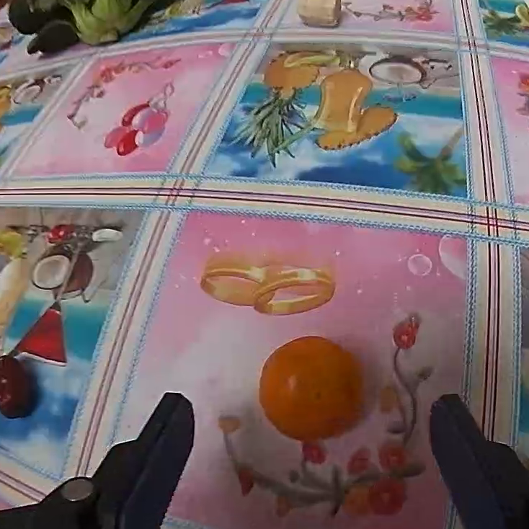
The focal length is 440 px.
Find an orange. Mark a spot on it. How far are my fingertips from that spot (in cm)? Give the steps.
Where the fingertips would meet: pixel (314, 407), depth ≈ 12.9 cm
Orange: pixel (329, 396), depth ≈ 15.0 cm
Forward = object depth - fingertip depth = 15.0 - 12.9 = 2.1 cm
Right of the fingertips ≈ 0.5 cm
Down from the fingertips ≈ 0.2 cm
Total distance = √(forward² + right² + down²) = √(2.1² + 0.5² + 0.2²) = 2.2 cm
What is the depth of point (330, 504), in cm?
13.9
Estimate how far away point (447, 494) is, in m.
0.135
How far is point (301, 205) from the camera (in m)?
0.198
